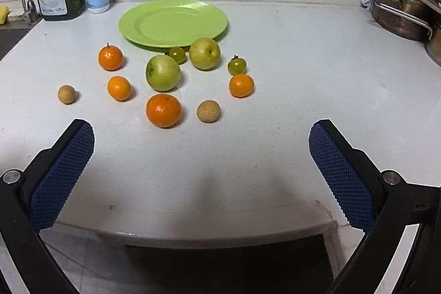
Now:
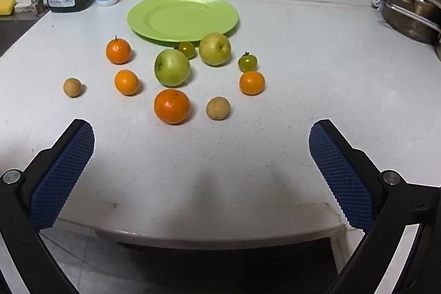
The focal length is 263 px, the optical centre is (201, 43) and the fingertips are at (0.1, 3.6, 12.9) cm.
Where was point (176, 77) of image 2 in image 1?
[166, 81]
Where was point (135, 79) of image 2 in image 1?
[127, 85]
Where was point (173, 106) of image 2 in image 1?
[164, 110]
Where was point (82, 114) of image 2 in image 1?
[79, 116]
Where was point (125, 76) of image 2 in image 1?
[117, 82]
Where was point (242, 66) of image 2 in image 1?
[231, 70]
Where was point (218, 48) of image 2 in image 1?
[207, 52]
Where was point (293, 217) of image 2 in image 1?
[285, 215]
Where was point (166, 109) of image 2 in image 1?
[157, 113]
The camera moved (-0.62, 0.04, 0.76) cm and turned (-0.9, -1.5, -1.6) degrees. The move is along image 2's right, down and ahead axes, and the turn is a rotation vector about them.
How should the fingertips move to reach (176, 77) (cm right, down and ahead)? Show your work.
Same point in image 1: (166, 81)
Lens distortion: small
Corrected for the turn = (166, 81) rotated by (0.9, 1.5, 1.6) degrees = (172, 76)
Disparity in x = 172 - 176 = -4 px, too small to triangulate
Depth ≈ 34.2 cm
Right of the camera = (x - centre x) · depth / focal length = (176 - 201) · 34.2 / 263 = -3.3 cm
Down from the camera = (y - centre y) · depth / focal length = (77 - 43) · 34.2 / 263 = 4.4 cm
Offset = (right, down, depth) - fingertips = (-3.3, 4.4, 34.2) - (0.1, 3.6, 12.9) = (-3.4, 0.8, 21.3) cm
Between the fingers? no
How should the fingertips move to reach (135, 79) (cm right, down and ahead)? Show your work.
Same point in image 1: (127, 85)
Lens distortion: small
Corrected for the turn = (127, 85) rotated by (0.9, 1.5, 1.6) degrees = (133, 79)
Disparity in x = 133 - 135 = -2 px, too small to triangulate
Depth ≈ 33.7 cm
Right of the camera ≈ -8.7 cm
Down from the camera ≈ 4.8 cm
Offset = (right, down, depth) - fingertips = (-8.7, 4.8, 33.7) - (0.1, 3.6, 12.9) = (-8.8, 1.2, 20.8) cm
Between the fingers? no
